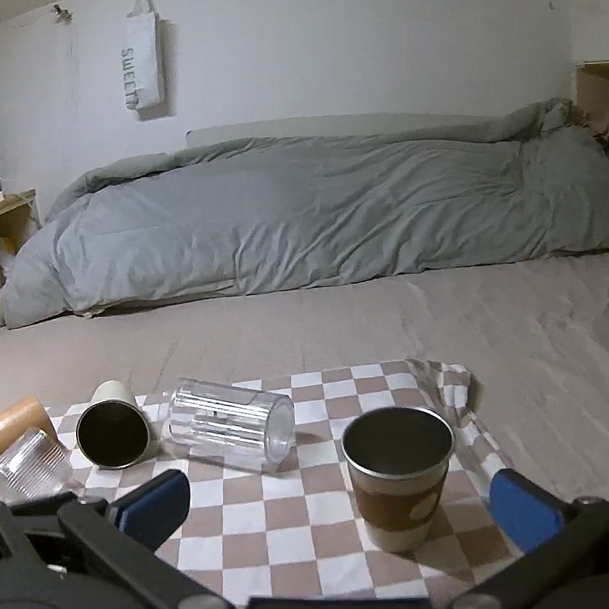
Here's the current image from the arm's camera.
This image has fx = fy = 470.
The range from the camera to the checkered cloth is 39.6 centimeters.
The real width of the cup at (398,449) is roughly 7.0 centimeters.
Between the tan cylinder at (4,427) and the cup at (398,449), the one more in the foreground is the cup.
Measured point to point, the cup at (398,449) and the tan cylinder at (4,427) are 45.3 centimeters apart.
